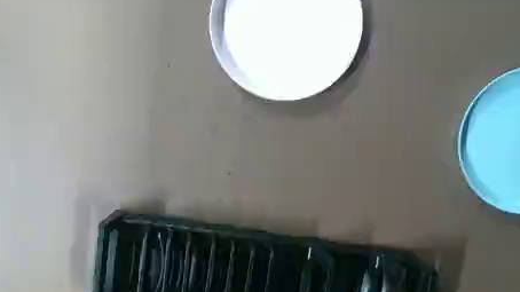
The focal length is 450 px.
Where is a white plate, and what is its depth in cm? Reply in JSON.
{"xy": [288, 6], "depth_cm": 54.8}
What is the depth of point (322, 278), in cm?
55.3
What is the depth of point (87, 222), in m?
0.59
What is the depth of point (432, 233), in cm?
58.1
